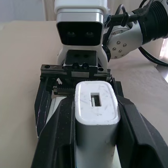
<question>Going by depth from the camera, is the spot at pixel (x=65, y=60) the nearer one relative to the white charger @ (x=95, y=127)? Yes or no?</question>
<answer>No.</answer>
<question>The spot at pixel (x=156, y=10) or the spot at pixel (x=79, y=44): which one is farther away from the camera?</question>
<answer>spot at pixel (x=156, y=10)</answer>
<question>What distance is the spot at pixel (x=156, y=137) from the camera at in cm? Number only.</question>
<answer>6.3</answer>
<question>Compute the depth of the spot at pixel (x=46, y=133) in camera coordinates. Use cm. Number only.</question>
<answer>6.3</answer>
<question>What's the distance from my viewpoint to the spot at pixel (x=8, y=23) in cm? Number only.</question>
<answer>59.5</answer>
